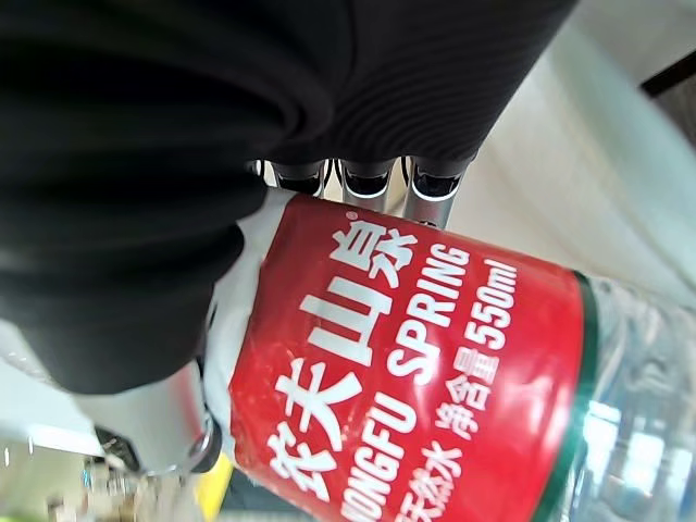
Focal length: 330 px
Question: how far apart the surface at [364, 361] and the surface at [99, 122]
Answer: Somewhere around 0.062 metres.

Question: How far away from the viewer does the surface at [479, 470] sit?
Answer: It's roughly 0.067 metres from the lens.

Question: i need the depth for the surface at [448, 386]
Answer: Around 0.071 metres.

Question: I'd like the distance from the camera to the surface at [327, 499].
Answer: That's 0.074 metres.

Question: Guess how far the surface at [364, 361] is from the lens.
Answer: Maybe 0.074 metres.

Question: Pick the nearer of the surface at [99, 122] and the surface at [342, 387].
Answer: The closer one is the surface at [99, 122].

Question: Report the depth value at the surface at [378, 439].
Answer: Close to 0.070 metres.

